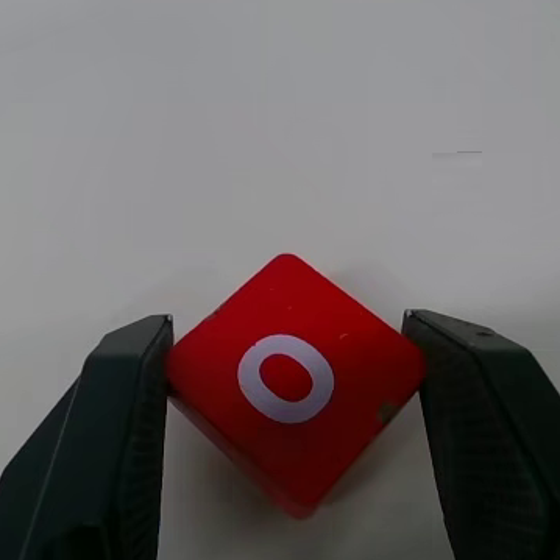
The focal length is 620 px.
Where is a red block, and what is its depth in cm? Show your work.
Location: (292, 375)
Edges: (215, 312), (367, 442)
Apparent size = sqrt((367 - 215)**2 + (442 - 312)**2) = 200 px
True size ~ 3.0 cm
Distance = focal length * true size / apparent size = 620 * 3.0 / 200 = 9.3 cm
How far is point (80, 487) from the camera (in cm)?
6.2
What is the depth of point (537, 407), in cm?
6.8
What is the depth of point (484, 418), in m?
0.07
